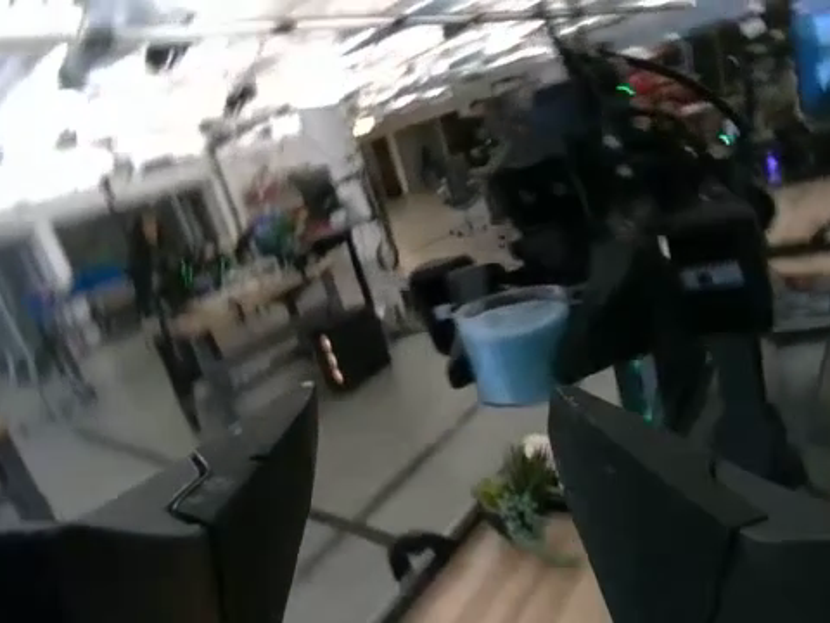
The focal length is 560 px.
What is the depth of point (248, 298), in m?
3.696
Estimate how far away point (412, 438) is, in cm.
302.2
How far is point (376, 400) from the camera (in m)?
3.635
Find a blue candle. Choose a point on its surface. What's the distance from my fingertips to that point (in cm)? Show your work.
Where the fingertips would meet: at (449, 415), depth ≈ 11.0 cm
Blue candle: at (510, 326), depth ≈ 24.3 cm
Ahead = object depth − fingertip depth = 24.3 − 11.0 = 13.3 cm
Right of the fingertips ≈ 3.9 cm
Down from the fingertips ≈ -1.5 cm
Distance = √(ahead² + right² + down²) = √(13.3² + 3.9² + (-1.5)²) = 13.9 cm
